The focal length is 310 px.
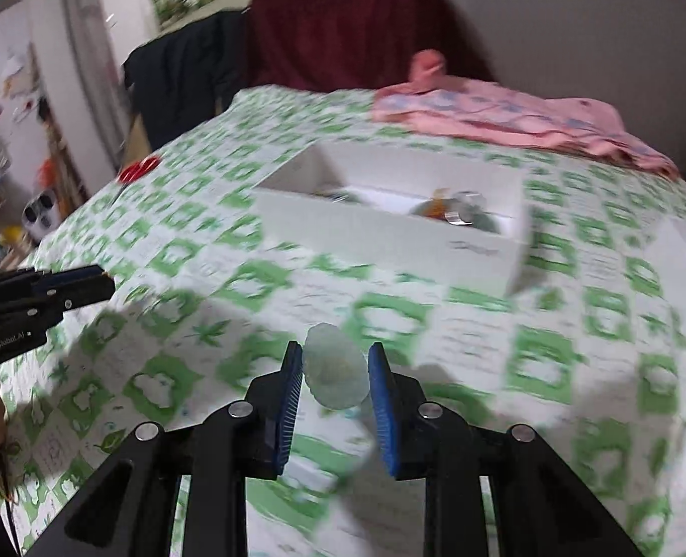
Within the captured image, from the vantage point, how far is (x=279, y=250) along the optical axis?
228 millimetres

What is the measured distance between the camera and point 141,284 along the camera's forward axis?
0.715 ft

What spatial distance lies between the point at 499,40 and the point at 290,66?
0.500 m

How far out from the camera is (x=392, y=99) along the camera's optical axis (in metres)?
0.443

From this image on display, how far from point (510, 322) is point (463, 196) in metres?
0.115

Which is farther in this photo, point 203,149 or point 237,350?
point 203,149

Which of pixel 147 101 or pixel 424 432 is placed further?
pixel 147 101

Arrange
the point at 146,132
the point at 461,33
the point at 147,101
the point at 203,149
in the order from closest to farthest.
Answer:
the point at 203,149
the point at 461,33
the point at 147,101
the point at 146,132

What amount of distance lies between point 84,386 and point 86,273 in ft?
0.267

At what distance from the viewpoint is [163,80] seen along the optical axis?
0.732 meters

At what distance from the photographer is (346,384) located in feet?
0.426

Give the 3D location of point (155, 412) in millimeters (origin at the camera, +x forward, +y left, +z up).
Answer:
(139, 105, -76)

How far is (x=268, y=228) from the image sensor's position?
0.232 metres

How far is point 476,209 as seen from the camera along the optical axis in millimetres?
219

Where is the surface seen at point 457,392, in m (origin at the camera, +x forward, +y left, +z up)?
(0.136, -0.056, -0.055)

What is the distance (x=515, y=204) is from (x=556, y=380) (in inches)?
5.24

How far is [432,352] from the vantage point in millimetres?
154

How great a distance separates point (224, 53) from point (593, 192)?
0.964 m

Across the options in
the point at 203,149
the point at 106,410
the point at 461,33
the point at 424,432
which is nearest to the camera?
the point at 424,432

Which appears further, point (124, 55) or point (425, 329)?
point (124, 55)

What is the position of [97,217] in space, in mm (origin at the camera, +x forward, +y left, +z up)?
(335, 353, 88)

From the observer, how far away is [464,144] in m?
0.329

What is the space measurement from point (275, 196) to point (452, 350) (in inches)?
5.84
